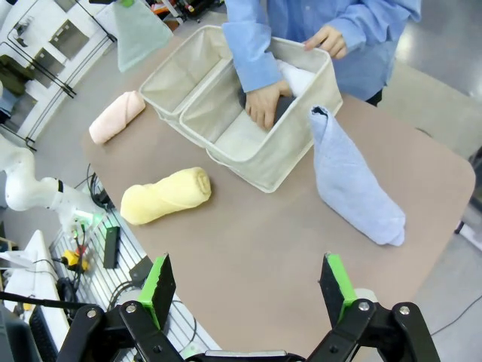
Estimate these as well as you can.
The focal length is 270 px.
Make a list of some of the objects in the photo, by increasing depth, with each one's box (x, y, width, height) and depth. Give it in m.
blue rolled towel: [310, 106, 96, 140]; 0.399 m
light green cloth: [114, 0, 58, 72]; 0.530 m
white towel: [276, 60, 40, 37]; 0.545 m
yellow rolled towel: [120, 167, 91, 58]; 0.561 m
beige fabric storage bin: [180, 38, 162, 154]; 0.645 m
beige fabric storage bin: [139, 26, 93, 104]; 0.744 m
pink rolled towel: [89, 90, 56, 55]; 0.814 m

